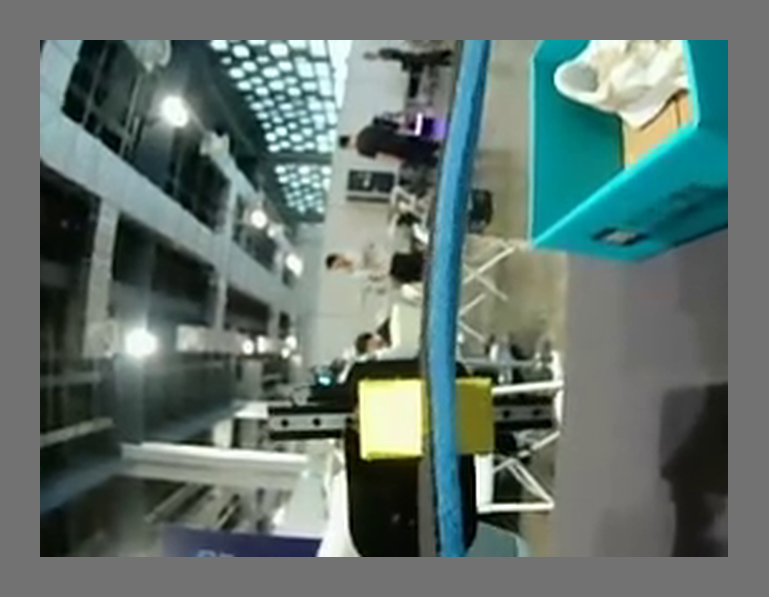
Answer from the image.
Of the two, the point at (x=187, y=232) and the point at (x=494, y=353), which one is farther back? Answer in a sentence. Comparing how far the point at (x=187, y=232) and the point at (x=494, y=353) are from the camera, the farther is the point at (x=187, y=232).
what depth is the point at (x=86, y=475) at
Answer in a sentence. Relative to the camera, the point at (x=86, y=475) sits at a depth of 5.81 metres.
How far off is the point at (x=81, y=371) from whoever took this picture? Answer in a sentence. From the lens, the point at (x=81, y=371) is about 5.95 metres away.
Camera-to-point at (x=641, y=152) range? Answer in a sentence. As far as I can tell, the point at (x=641, y=152) is 0.62 metres from the camera.
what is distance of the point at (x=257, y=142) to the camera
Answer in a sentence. From where the picture was taken, the point at (x=257, y=142) is about 7.58 metres away.
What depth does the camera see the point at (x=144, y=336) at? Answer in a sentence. The depth of the point at (x=144, y=336) is 6.86 metres.
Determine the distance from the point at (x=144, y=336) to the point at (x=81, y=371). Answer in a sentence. distance from the point at (x=144, y=336) to the point at (x=81, y=371) is roughly 1.12 metres
